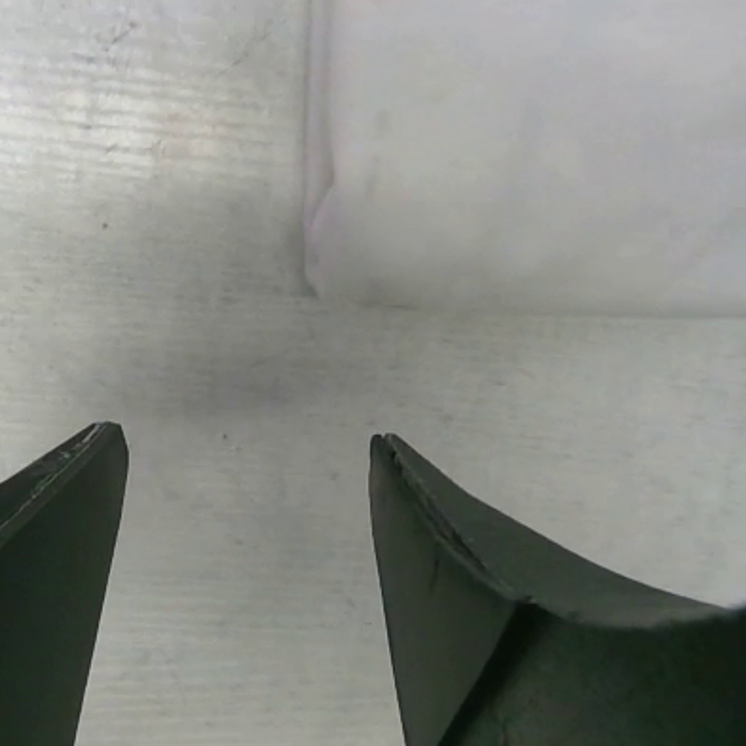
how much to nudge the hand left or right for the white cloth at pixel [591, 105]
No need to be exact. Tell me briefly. Close to 94 millimeters right.
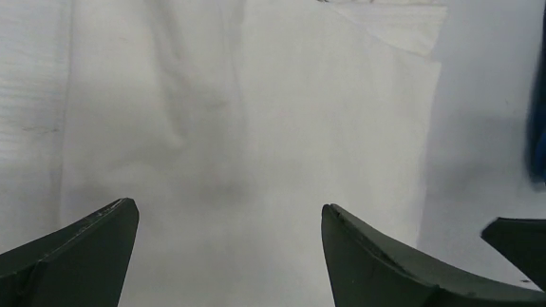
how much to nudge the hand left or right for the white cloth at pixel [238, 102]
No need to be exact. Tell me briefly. Close to 3 millimeters right.
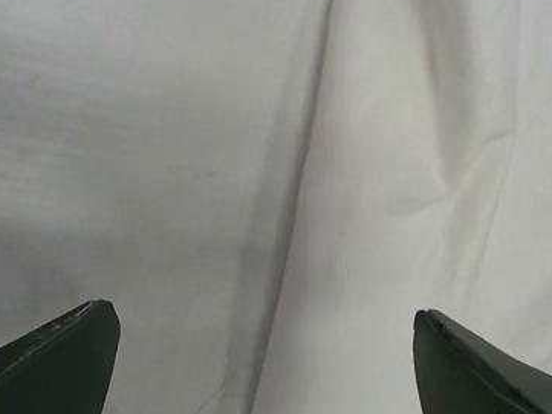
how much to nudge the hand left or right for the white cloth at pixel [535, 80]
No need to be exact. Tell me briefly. Close to 113 millimeters right.
